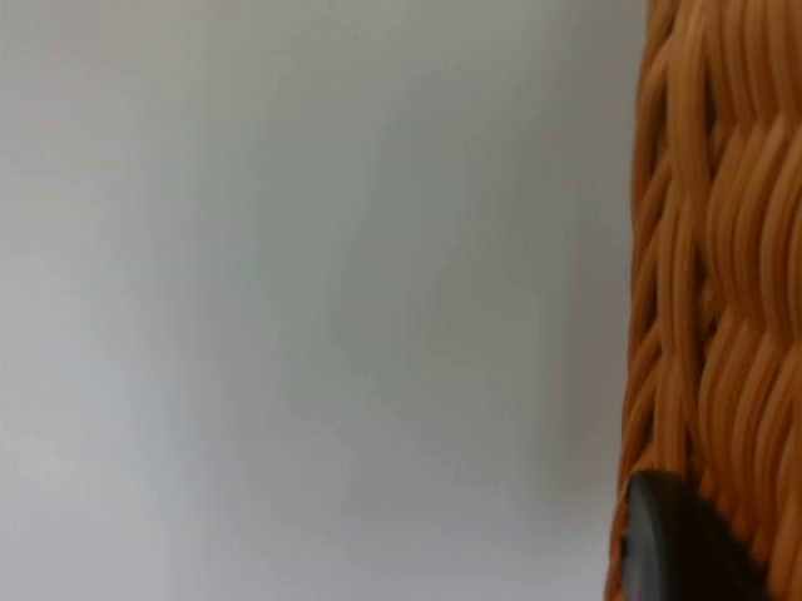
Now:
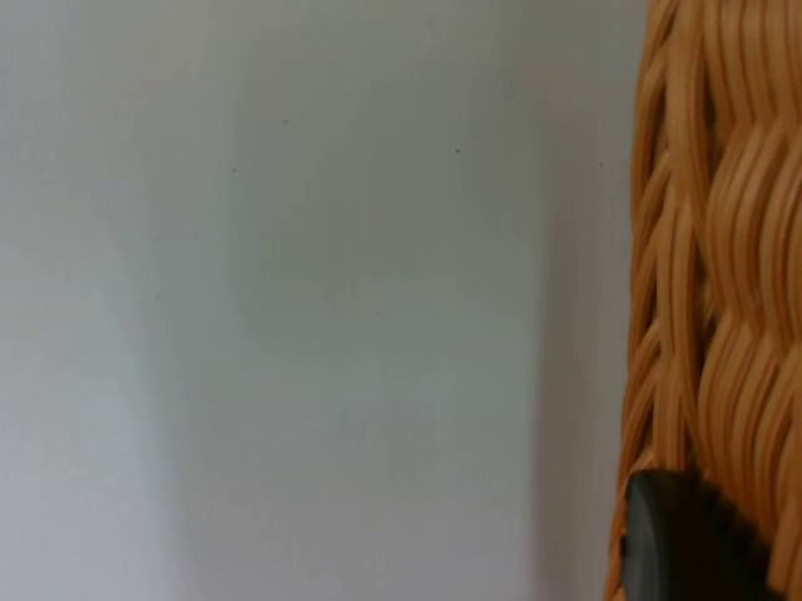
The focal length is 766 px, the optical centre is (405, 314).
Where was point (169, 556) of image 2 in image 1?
[239, 426]
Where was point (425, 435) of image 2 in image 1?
[434, 419]
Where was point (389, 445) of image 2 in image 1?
[408, 415]
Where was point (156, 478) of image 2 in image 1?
[257, 364]
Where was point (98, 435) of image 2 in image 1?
[238, 315]
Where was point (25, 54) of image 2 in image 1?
[312, 62]
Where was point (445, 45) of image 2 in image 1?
[542, 164]
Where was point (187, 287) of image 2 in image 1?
[334, 243]
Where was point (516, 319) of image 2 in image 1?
[521, 363]
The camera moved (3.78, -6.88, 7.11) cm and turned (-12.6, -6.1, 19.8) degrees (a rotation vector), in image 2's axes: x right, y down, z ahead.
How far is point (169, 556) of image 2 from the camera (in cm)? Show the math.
Same point in image 1: (239, 426)
Lens distortion: small
Without the rotation = (239, 426) rotated by (12.6, 6.1, -19.8) degrees = (341, 294)
Parallax in y = 294 - 556 = -262 px
Pixels from centre = 294 - 314 = -20 px
Depth = (focal length * move down - pixels from centre * move ahead) / parallax = (766 * (-6.88) - (-20) * 7.11) / (-262) = (-5270.08 - (-142.2)) / (-262) = -5127.88 / (-262) = 19.6 cm
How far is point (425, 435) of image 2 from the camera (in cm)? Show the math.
Same point in image 1: (434, 419)
Lens distortion: small
Without the rotation = (434, 419) rotated by (12.6, 6.1, -19.8) degrees = (520, 223)
Parallax in y = 223 - 435 = -212 px
Pixels from centre = 223 - 314 = -91 px
Depth = (focal length * move down - pixels from centre * move ahead) / parallax = (766 * (-6.88) - (-91) * 7.11) / (-212) = (-5270.08 - (-647.01)) / (-212) = -4623.07 / (-212) = 21.8 cm
